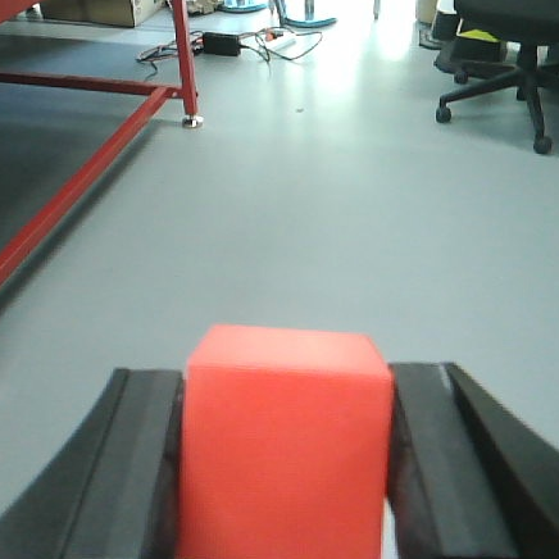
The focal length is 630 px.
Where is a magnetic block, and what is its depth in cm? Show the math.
Pixel: (286, 407)
Endpoints: (182, 441), (387, 455)
Size in pixels = √((387 - 182)² + (455 - 441)²) = 205 px
Physical size ≈ 3.0 cm
Depth = focal length · physical size / size in pixels = 630 · 3.0 / 205 = 9.2 cm
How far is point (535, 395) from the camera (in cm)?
132.0
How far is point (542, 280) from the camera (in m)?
1.61
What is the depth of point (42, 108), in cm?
245.2
